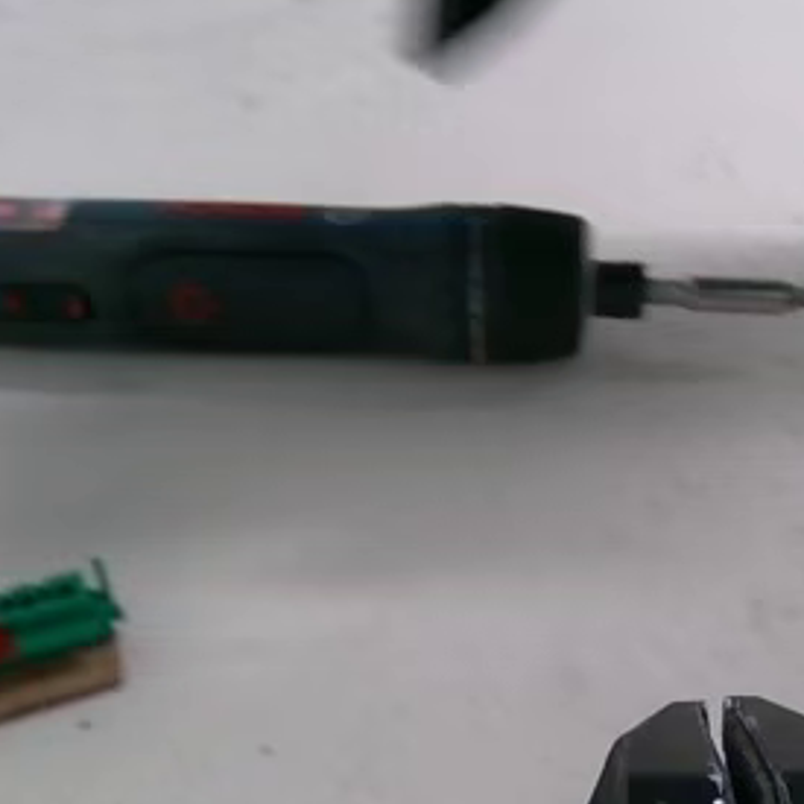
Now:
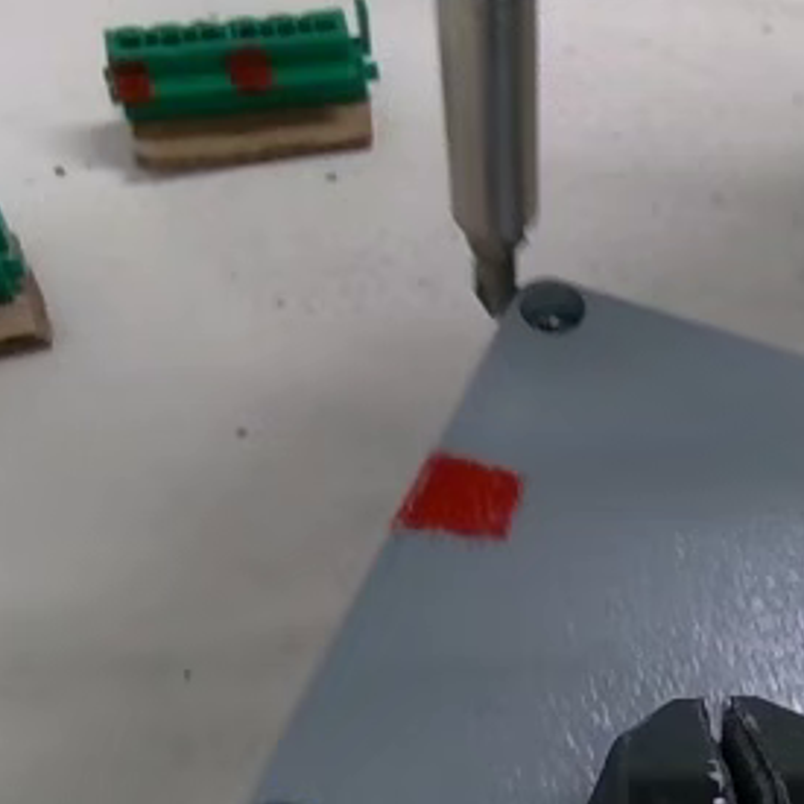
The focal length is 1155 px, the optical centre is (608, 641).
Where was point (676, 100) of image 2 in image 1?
[416, 590]
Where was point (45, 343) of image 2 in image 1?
out of view
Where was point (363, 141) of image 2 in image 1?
[114, 682]
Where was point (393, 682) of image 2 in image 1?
out of view
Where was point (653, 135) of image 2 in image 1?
[395, 632]
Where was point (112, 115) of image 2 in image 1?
out of view
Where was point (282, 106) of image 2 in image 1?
[29, 664]
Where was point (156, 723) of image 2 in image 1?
out of view
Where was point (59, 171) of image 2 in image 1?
out of view
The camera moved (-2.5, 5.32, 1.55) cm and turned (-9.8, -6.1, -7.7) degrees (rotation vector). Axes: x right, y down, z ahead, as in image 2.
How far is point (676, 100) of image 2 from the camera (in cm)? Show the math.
In image 1: (416, 590)
Lens distortion: small
Corrected for the turn = (416, 590) rotated by (9.8, 6.1, 7.7) degrees = (560, 373)
Shift in y = 373 − 100 = 273 px
Pixels from centre = 373 − 641 = -268 px
Depth = (focal length × move down − pixels from centre × move ahead) / shift = (1155 × 5.32 − (-268) × 1.55) / 273 = (6144.6 − (-415.4)) / 273 = 6560 / 273 = 24.0 cm
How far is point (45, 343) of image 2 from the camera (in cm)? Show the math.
In image 1: out of view, so can't triangulate
Depth ≈ 19.2 cm
